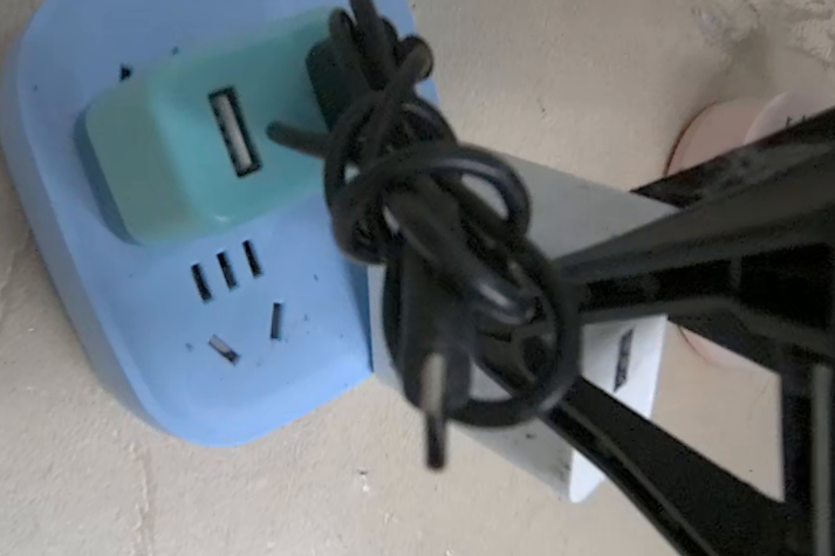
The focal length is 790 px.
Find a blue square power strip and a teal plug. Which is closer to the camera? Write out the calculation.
Blue square power strip: pixel (220, 327), depth ≈ 17.2 cm
Teal plug: pixel (190, 160), depth ≈ 13.5 cm
Comparison: 13.5 < 17.2
Closer: teal plug
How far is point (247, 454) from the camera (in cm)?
20.2
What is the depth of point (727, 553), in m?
0.118
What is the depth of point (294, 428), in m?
0.209
